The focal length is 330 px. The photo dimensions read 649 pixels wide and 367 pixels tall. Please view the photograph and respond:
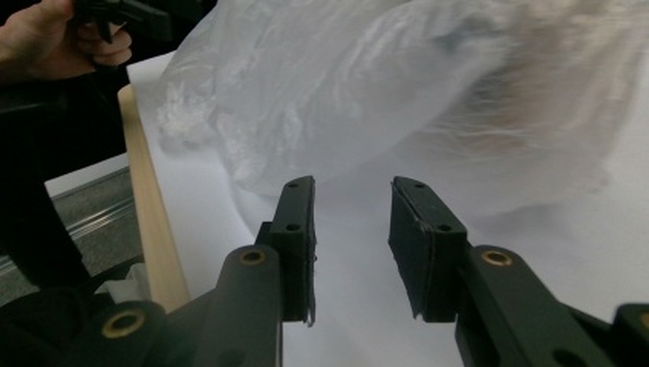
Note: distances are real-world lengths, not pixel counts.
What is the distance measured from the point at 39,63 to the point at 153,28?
0.420 feet

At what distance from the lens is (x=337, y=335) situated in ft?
0.55

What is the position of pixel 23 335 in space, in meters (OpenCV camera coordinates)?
(-0.240, 0.122, 0.265)

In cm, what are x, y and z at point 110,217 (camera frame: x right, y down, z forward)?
(-81.9, 13.0, 127.2)

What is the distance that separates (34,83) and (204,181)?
238mm

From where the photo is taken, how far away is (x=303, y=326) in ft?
0.57

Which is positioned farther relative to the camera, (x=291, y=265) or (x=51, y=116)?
(x=51, y=116)

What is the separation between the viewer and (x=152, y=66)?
1.552 ft

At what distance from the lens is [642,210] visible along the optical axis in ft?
0.64

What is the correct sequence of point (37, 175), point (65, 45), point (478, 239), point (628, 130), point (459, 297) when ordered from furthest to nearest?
point (37, 175) > point (65, 45) > point (628, 130) > point (478, 239) > point (459, 297)

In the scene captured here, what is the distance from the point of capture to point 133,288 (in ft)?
1.18

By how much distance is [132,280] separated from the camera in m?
0.37

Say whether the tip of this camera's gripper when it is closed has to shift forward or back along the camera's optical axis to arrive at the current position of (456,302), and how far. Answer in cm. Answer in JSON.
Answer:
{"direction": "back", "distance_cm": 3.9}

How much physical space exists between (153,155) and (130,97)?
16.1 cm

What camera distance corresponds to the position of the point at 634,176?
0.21m

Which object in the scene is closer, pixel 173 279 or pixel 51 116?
pixel 173 279

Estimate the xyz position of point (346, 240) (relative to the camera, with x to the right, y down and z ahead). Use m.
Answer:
(0.015, 0.036, 0.211)

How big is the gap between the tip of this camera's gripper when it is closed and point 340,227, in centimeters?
10.9

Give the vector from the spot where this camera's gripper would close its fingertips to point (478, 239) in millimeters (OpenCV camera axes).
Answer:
(84, 25, 86)

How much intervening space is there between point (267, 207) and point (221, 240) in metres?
0.04

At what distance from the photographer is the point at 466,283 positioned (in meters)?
0.07

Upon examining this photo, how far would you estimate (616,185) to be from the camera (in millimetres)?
210

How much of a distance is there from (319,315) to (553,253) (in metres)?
0.13

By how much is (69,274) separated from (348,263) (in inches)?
18.36

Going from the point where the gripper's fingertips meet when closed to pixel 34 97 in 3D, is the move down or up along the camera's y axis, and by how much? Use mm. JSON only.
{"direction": "up", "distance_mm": 96}

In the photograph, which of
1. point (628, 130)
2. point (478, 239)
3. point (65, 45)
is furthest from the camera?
point (65, 45)
